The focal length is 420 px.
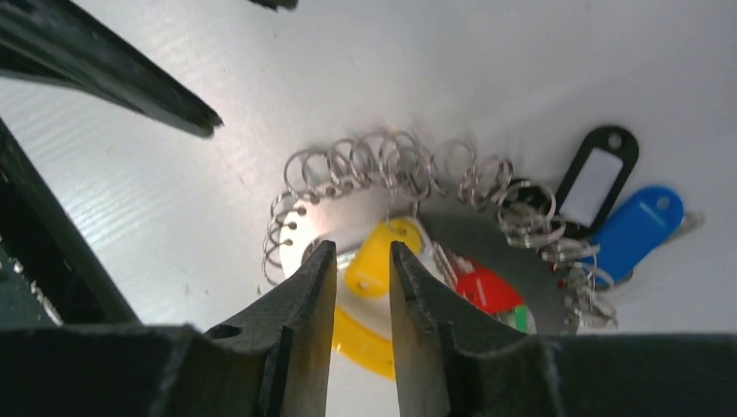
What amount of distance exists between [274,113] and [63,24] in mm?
118

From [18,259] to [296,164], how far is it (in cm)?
15.8

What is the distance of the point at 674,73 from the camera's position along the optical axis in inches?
6.26

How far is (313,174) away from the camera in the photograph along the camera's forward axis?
0.18 metres

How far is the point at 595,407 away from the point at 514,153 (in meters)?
0.15

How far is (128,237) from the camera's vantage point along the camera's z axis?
20.4cm

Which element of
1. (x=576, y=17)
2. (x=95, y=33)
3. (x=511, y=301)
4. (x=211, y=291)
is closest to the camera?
(x=95, y=33)

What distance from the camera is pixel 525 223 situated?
173mm

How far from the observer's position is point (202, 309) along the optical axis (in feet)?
0.70

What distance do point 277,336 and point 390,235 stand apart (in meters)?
0.11

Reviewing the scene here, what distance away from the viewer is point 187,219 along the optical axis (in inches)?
7.78

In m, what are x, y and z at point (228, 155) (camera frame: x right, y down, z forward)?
(-0.063, -0.024, 0.186)

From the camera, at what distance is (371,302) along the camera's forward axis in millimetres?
198

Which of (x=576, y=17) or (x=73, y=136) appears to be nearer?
(x=576, y=17)

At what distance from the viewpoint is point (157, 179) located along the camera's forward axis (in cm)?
19.3

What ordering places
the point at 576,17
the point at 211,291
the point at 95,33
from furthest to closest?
1. the point at 211,291
2. the point at 576,17
3. the point at 95,33

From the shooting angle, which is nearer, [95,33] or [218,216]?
[95,33]

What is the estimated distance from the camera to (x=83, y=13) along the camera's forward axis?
0.208 ft

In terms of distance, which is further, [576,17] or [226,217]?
[226,217]

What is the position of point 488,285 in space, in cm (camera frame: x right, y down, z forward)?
(5.2, 3.3, 18.3)

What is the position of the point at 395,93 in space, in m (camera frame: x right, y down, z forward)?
(0.011, -0.047, 0.171)

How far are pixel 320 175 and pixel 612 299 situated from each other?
143 millimetres

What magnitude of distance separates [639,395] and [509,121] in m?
0.15
